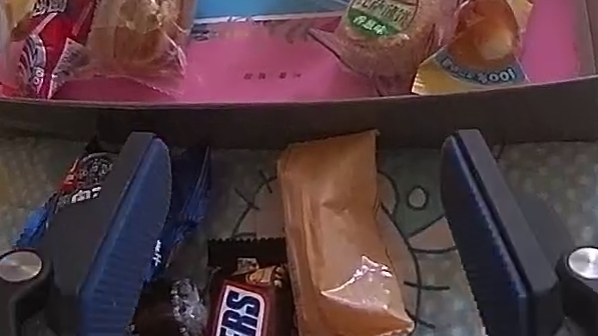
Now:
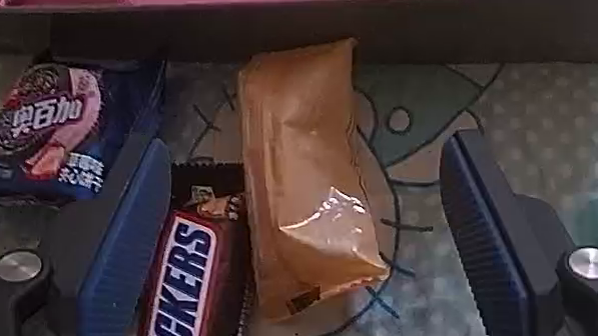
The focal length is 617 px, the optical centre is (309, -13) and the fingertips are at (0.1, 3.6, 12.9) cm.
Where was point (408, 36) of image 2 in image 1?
[421, 124]
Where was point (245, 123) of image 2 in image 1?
[286, 205]
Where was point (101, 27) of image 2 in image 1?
[146, 118]
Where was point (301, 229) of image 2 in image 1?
[338, 293]
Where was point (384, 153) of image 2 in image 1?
[405, 226]
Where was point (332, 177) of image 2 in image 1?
[362, 248]
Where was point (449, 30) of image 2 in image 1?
[458, 120]
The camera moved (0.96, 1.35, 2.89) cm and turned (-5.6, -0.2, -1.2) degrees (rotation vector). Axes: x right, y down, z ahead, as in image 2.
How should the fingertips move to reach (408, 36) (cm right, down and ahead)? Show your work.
Same point in image 1: (421, 124)
Lens distortion: too large to triangulate
Depth by eye: about 17.0 cm
Right of the camera = (x - centre x) * depth / focal length = (408 - 309) * 17.0 / 617 = 2.7 cm
Down from the camera = (y - centre y) * depth / focal length = (36 - (-13)) * 17.0 / 617 = 1.4 cm
From the fingertips = (right, down, depth) - fingertips = (2.7, 1.4, 17.0) - (0.1, 3.6, 12.9) = (2.6, -2.2, 4.1) cm
Between the fingers? no
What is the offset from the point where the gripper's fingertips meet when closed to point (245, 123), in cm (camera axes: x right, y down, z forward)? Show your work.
Same point in image 1: (286, 205)
Lens distortion: small
With the camera's turn undone = (286, 205) rotated by (5.6, 0.2, 1.2) degrees = (285, 139)
Disparity in x = 285 - 245 = 40 px
Pixels from centre = 285 - 309 = -24 px
Depth = (focal length * move right - pixels from centre * move ahead) / disparity = (617 * 0.96 - (-24) * 2.89) / 40 = (592.32 - (-69.36)) / 40 = 661.68 / 40 = 16.5 cm
Right of the camera = (x - centre x) * depth / focal length = (245 - 309) * 16.5 / 617 = -1.7 cm
Down from the camera = (y - centre y) * depth / focal length = (123 - (-13)) * 16.5 / 617 = 3.6 cm
From the fingertips = (right, down, depth) - fingertips = (-1.7, 3.6, 16.5) - (0.1, 3.6, 12.9) = (-1.8, 0.0, 3.6) cm
Between the fingers? no
